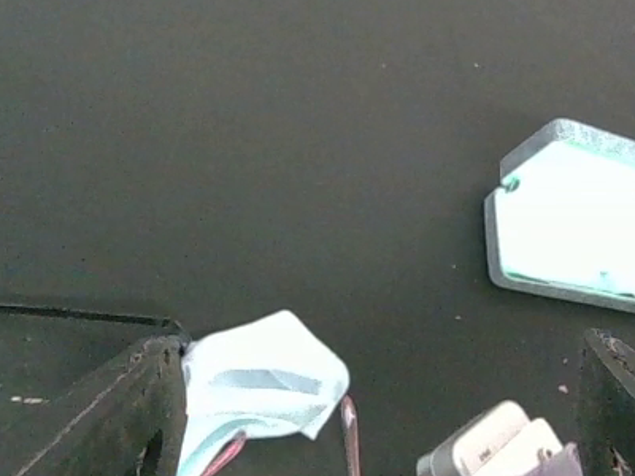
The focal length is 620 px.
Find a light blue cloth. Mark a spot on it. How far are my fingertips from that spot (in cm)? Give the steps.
Where the fingertips would meet: at (383, 370), depth: about 9.6 cm
Light blue cloth: at (262, 380), depth: about 30.2 cm
Ahead = object depth - fingertip depth = 30.2 - 9.6 = 20.6 cm
Right of the fingertips: about -5.7 cm
Down from the fingertips: about 7.6 cm
Straight-line distance = sqrt(ahead^2 + right^2 + down^2) = sqrt(20.6^2 + (-5.7)^2 + 7.6^2) = 22.7 cm
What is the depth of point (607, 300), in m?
0.418
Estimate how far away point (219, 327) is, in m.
0.313
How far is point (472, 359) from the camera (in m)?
0.364
